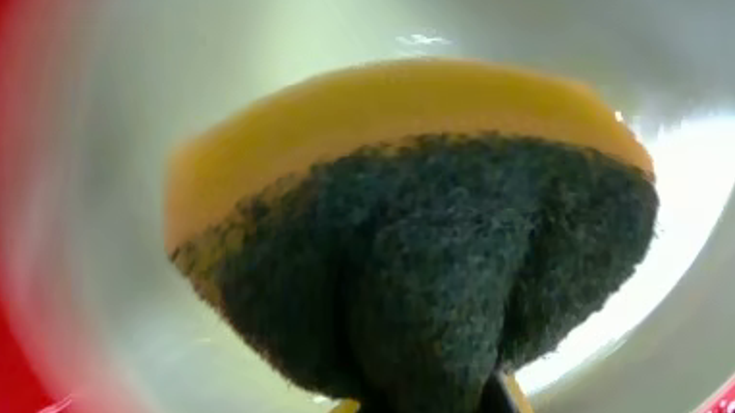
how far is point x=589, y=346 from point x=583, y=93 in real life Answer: 10.8 centimetres
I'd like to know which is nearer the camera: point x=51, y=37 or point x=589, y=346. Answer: point x=51, y=37
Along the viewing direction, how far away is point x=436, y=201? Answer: 7.6 centimetres
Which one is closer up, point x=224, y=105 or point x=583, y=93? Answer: point x=583, y=93
